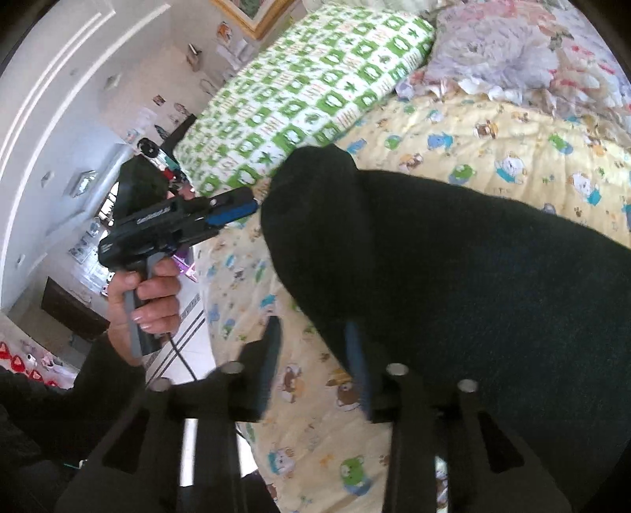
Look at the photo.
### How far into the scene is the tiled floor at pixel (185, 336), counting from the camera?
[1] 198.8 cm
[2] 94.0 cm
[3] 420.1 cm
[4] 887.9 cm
1

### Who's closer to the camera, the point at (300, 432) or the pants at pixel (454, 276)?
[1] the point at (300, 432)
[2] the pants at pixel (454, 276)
2

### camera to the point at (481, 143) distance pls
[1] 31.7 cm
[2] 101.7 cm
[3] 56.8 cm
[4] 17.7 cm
4

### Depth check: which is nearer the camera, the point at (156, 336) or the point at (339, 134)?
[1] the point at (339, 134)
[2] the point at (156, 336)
2

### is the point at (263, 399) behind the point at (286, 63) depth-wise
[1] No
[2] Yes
1

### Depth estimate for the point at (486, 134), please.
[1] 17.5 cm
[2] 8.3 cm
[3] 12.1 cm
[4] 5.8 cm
1

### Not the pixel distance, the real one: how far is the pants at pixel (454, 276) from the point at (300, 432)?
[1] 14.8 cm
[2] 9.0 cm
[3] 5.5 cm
1

